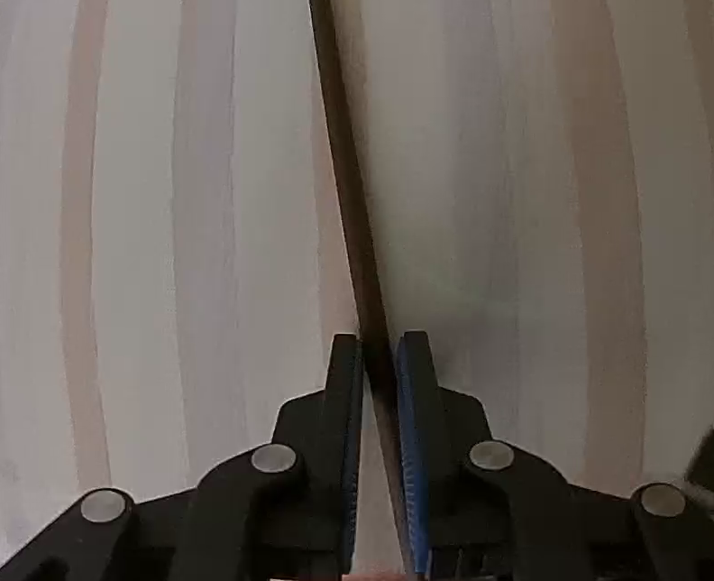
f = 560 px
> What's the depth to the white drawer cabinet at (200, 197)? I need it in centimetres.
Not in view
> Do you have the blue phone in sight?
No
